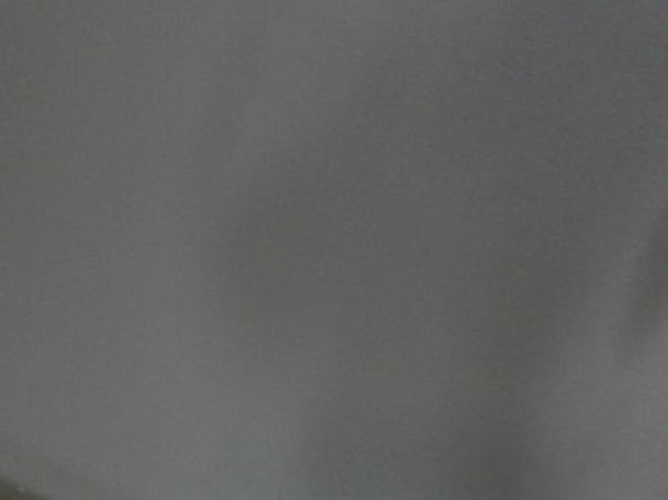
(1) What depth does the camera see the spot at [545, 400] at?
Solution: About 0.253 metres
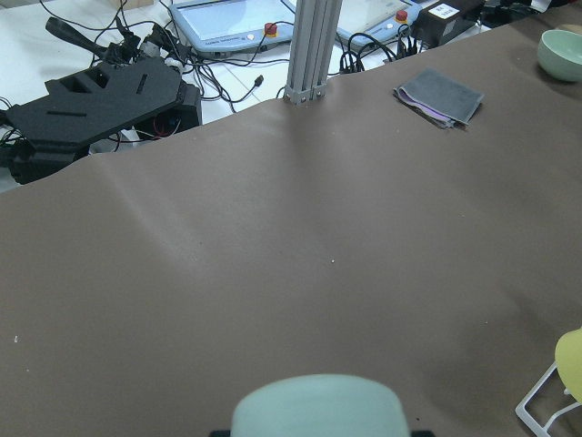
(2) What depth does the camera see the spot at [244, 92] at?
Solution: About 0.880 metres
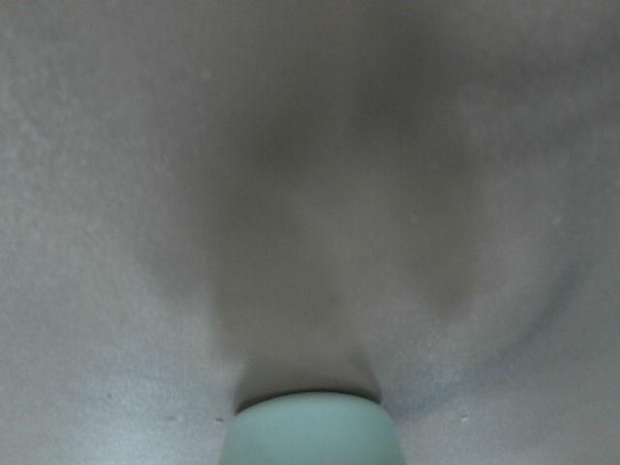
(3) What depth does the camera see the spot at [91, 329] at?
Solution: About 0.105 metres
